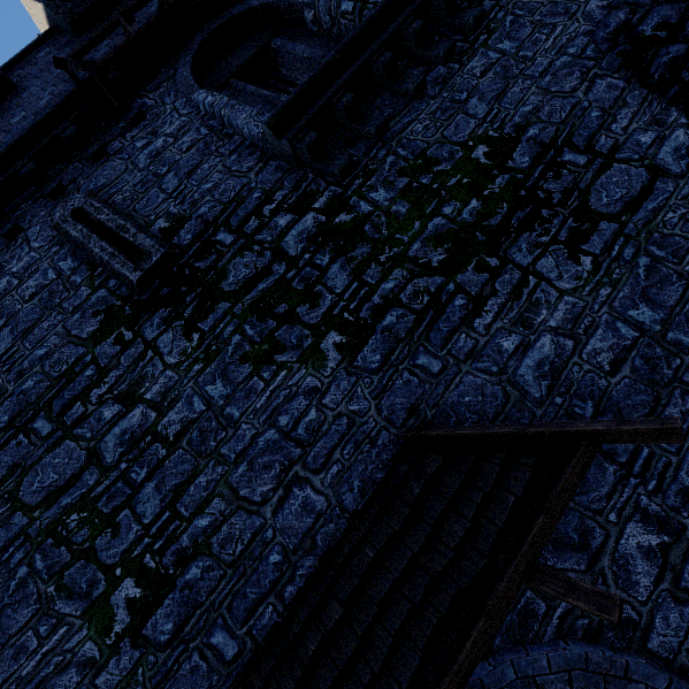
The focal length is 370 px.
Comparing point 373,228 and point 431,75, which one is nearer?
point 373,228

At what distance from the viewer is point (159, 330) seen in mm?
5038

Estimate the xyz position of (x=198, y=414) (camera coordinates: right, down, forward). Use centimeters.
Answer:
(-179, 86, 446)

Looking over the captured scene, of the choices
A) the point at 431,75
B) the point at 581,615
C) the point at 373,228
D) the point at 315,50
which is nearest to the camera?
the point at 581,615

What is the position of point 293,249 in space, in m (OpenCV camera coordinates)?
(-0.72, -1.34, 5.21)

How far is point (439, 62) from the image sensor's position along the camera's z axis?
19.9 ft

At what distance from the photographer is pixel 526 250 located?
15.1ft

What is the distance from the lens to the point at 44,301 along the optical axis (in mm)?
5597

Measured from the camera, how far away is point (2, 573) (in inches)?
161

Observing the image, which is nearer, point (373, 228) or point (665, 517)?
point (665, 517)

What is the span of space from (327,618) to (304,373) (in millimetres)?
2446

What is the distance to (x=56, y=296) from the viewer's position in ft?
18.4

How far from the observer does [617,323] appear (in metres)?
4.09

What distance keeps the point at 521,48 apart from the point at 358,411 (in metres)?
6.35

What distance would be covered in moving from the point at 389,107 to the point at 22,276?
256 inches

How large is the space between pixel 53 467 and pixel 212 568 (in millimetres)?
2499

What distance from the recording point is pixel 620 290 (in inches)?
166

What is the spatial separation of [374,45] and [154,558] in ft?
25.2

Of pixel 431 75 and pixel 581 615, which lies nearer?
pixel 581 615

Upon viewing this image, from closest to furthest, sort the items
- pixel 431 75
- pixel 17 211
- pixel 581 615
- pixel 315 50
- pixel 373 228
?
pixel 581 615, pixel 373 228, pixel 431 75, pixel 17 211, pixel 315 50

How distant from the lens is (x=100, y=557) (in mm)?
3984

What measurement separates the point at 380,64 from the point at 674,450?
6316 millimetres

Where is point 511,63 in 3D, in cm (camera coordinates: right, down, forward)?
(261, -440, 592)
